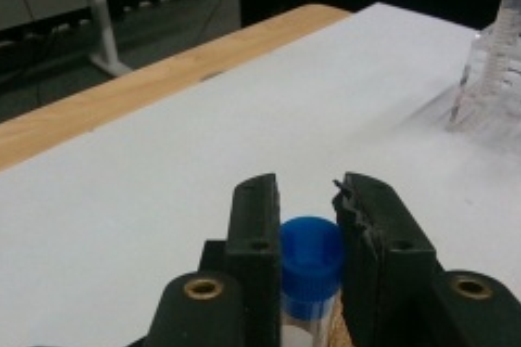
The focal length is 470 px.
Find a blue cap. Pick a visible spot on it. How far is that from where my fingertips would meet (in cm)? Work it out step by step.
Where the fingertips would meet: pixel (308, 227), depth ~ 11.2 cm
Blue cap: pixel (311, 235), depth ~ 9.0 cm
Forward = object depth - fingertip depth = 9.0 - 11.2 = -2.2 cm
Right of the fingertips ~ -0.1 cm
Down from the fingertips ~ 0.0 cm
Distance = sqrt(forward**2 + right**2 + down**2) = sqrt((-2.2)**2 + (-0.1)**2 + 0.0**2) = 2.2 cm
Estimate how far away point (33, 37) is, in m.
1.967
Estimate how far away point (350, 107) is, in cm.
38.6
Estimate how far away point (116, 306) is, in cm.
23.5
